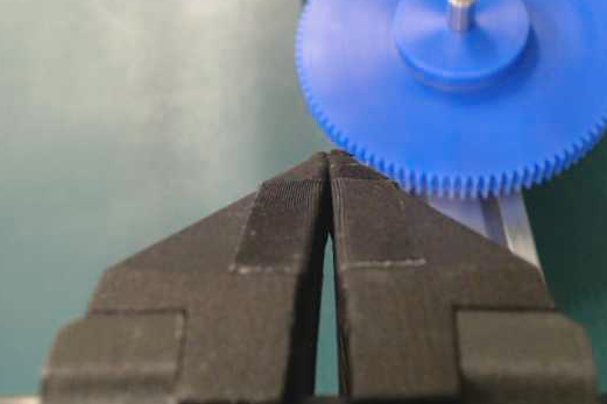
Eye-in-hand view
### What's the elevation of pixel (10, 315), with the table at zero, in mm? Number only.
0

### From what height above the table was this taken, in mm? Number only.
328

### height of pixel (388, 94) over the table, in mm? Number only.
52

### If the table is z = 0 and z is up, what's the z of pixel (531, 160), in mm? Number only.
52

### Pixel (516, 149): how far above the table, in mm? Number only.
52

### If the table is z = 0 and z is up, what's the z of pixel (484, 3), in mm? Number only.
62

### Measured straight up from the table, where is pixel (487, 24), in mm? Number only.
62

